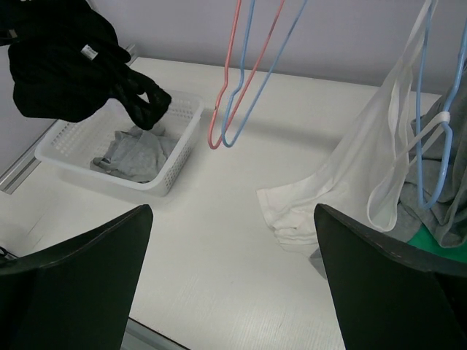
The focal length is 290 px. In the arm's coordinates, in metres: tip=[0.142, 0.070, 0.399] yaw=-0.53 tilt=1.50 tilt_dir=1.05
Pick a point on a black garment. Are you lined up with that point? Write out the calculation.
Black garment: pixel (63, 82)
Where the gripper would land if lowered vertically: (271, 324)
Offset right in the picture ~ -0.276 m
Offset up in the picture ~ 0.296 m
Picture right, in the arm's axes = (cos(yaw), sin(yaw)) = (cos(-0.53), sin(-0.53)) = (0.863, -0.506)
Picture up, in the arm's axes = (-sin(yaw), cos(yaw)) = (0.506, 0.863)
Move = offset right * picture right + offset up * picture up = -0.276 * (0.863, -0.506) + 0.296 * (0.506, 0.863) = (-0.088, 0.395) m
Goal = tip + move = (0.142, 0.070) + (-0.088, 0.395) = (0.054, 0.465) m
Distance to move = sqrt((-0.088)**2 + 0.395**2) = 0.405 m
Lined up (within 0.02 m)? 0.405 >= 0.02, so no
